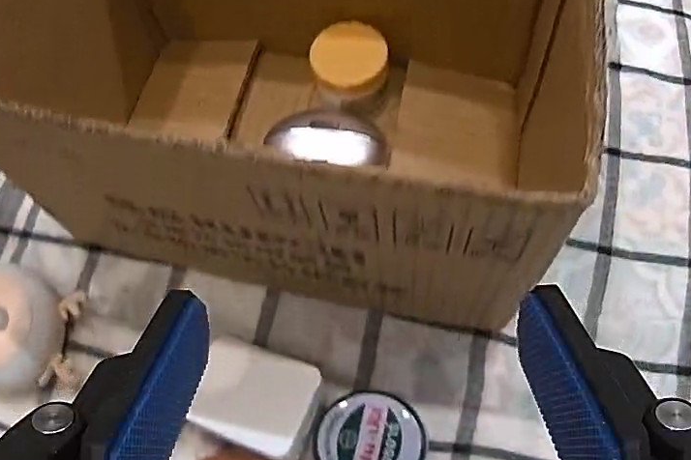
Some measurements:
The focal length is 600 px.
The z-distance from the camera to the white round toy at pixel [2, 333] is 25 cm.
Comparing how far the open cardboard box at pixel [312, 242] and the white adapter at pixel [254, 396] are from the camera, the nearer is the open cardboard box.
Between the wooden lid at pixel [345, 58] and the round tin at pixel [369, 438], the object deeper in the scene is the wooden lid.
The estimated width of the wooden lid at pixel [345, 58] is 4 cm.
